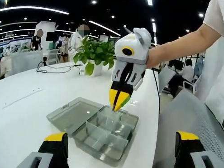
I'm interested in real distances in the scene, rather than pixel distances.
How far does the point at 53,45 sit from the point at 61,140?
3.96 meters

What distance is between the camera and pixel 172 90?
7.789 ft

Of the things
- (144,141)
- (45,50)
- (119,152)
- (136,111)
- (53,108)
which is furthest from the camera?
(45,50)

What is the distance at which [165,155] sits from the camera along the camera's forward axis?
16.9 centimetres

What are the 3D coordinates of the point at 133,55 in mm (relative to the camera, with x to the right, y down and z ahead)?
(47, -65, 201)

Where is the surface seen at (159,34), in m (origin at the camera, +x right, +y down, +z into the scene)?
(2.531, -2.804, 4.300)

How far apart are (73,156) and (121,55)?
26.3 cm

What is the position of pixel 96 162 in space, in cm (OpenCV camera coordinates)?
(-3.9, 17.0, 15.6)

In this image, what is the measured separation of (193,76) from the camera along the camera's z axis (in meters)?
1.82

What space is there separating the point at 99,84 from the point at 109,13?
4472 mm

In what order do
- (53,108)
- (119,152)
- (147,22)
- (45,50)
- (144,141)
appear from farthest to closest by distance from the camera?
1. (147,22)
2. (45,50)
3. (53,108)
4. (144,141)
5. (119,152)

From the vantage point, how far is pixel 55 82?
20.76 inches

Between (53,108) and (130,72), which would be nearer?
(130,72)

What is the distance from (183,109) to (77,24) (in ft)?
20.06

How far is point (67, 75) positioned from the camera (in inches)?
26.75

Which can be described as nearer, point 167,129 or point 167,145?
point 167,145

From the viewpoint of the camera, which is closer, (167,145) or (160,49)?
(167,145)

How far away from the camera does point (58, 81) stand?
549 mm

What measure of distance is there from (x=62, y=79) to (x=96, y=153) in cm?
57.1

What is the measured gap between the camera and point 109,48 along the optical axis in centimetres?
67.5

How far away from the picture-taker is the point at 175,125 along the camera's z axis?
22.8cm

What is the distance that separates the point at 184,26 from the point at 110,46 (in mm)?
4308

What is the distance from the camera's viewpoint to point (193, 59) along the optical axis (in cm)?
314.8
